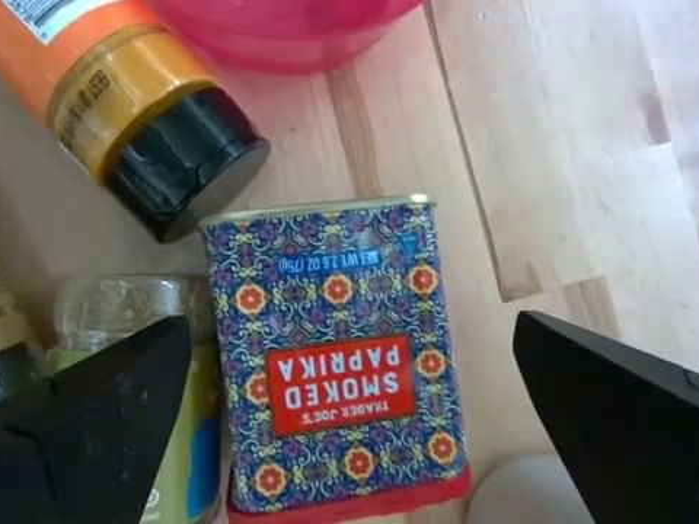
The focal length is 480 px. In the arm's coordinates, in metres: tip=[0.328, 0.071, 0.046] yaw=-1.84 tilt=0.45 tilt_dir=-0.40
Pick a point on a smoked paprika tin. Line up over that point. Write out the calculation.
Smoked paprika tin: pixel (344, 350)
Where the gripper would land: (359, 335)
Offset right in the picture ≈ -0.004 m
Offset up in the picture ≈ -0.004 m
Picture right, in the arm's axes = (cos(yaw), sin(yaw)) = (cos(-1.84), sin(-1.84)) = (-0.266, -0.964)
Picture up, in the arm's axes = (-sin(yaw), cos(yaw)) = (0.964, -0.266)
Move = offset right · picture right + offset up · picture up = -0.004 · (-0.266, -0.964) + (-0.004) · (0.964, -0.266) = (-0.003, 0.005) m
New position = tip + move = (0.328, 0.071) + (-0.003, 0.005) = (0.325, 0.076) m
Distance to move = √((-0.003)² + 0.005²) = 0.006 m
Already lined up (within 0.02 m)? 0.006 < 0.02, so yes
